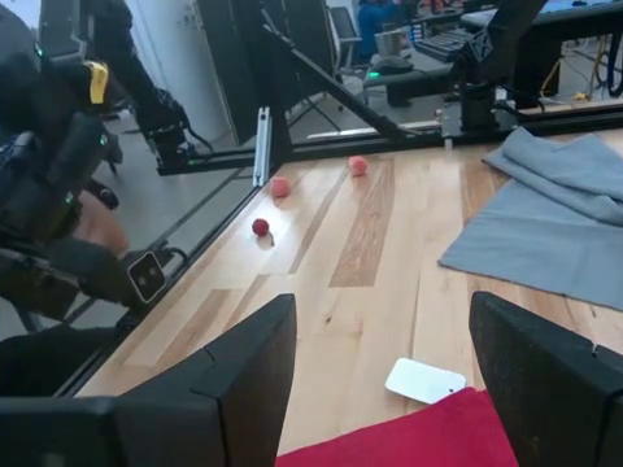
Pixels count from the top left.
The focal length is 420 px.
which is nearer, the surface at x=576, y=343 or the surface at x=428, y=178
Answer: The surface at x=576, y=343.
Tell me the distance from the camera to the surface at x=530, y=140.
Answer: 582 millimetres.
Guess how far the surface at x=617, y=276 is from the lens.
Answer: 335 millimetres.
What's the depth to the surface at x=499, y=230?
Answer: 441 millimetres.
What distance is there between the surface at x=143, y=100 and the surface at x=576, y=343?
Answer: 874 millimetres.
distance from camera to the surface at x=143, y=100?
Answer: 818 millimetres.
